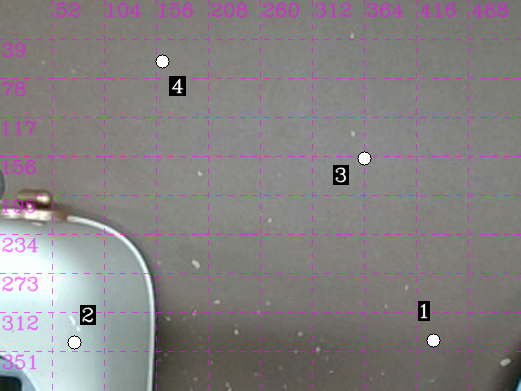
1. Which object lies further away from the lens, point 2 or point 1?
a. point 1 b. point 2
a
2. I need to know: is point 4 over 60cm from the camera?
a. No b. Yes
a
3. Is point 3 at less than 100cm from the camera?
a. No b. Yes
b
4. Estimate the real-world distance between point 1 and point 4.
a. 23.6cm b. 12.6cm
a
